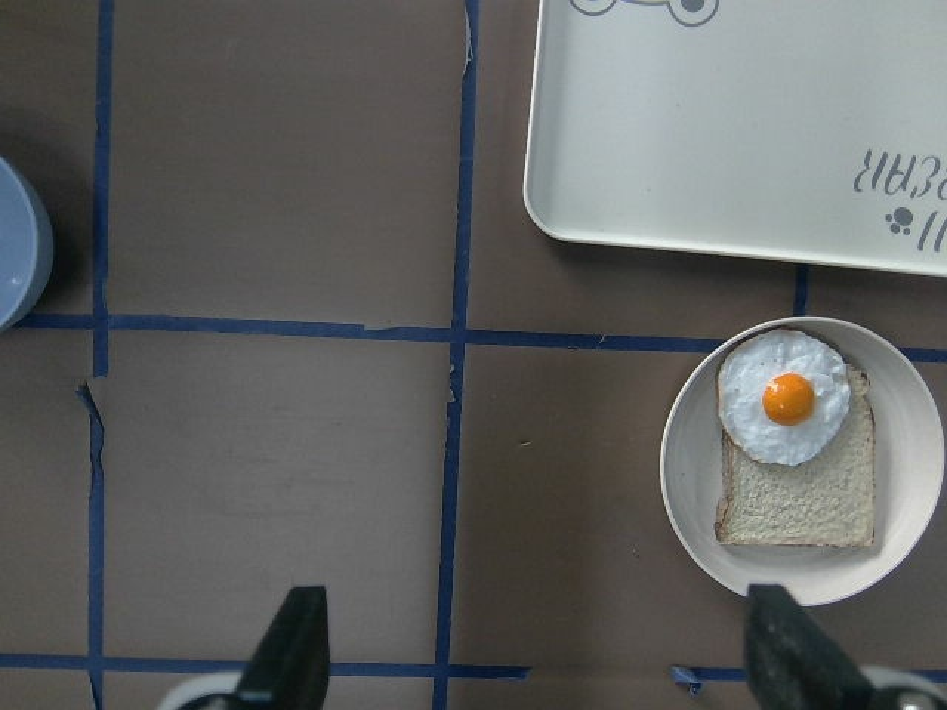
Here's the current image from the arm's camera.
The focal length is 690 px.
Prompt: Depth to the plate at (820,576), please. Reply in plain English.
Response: In camera coordinates, the plate at (820,576) has a depth of 18.9 inches.

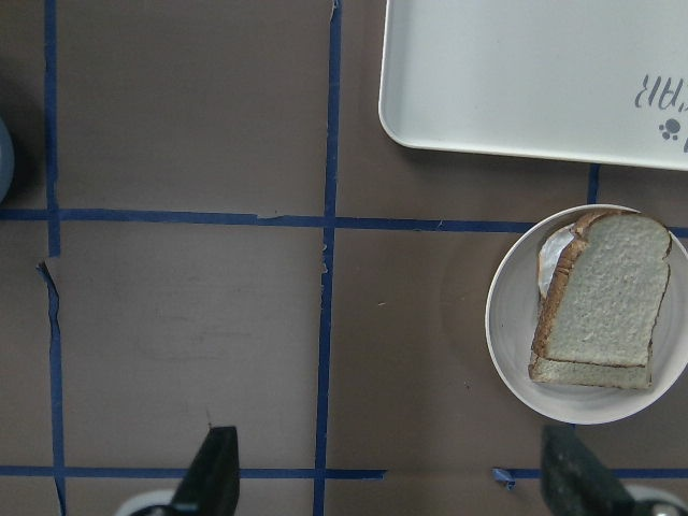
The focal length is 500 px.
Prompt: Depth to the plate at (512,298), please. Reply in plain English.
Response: In camera coordinates, the plate at (512,298) has a depth of 18.1 inches.

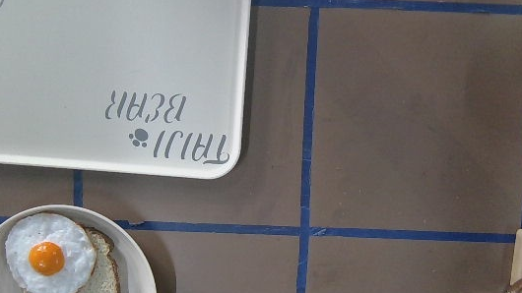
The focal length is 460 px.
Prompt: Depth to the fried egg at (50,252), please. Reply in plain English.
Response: In camera coordinates, the fried egg at (50,252) has a depth of 18.2 inches.

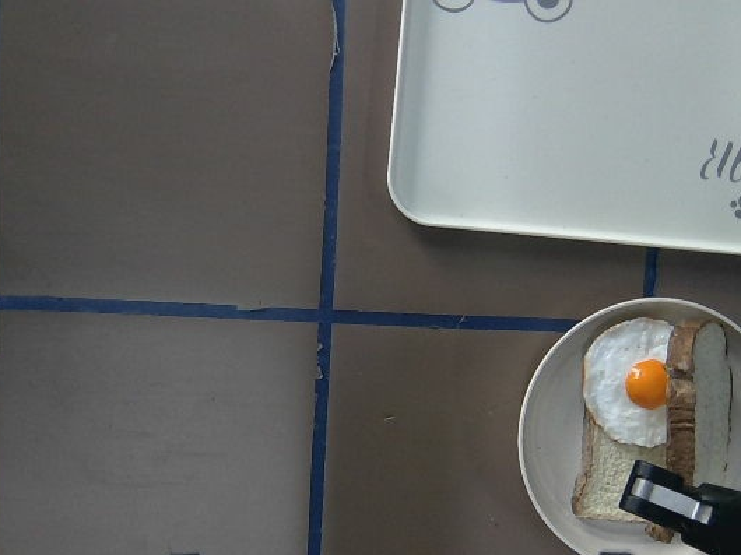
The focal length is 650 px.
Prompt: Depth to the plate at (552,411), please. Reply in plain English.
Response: In camera coordinates, the plate at (552,411) has a depth of 18.9 inches.

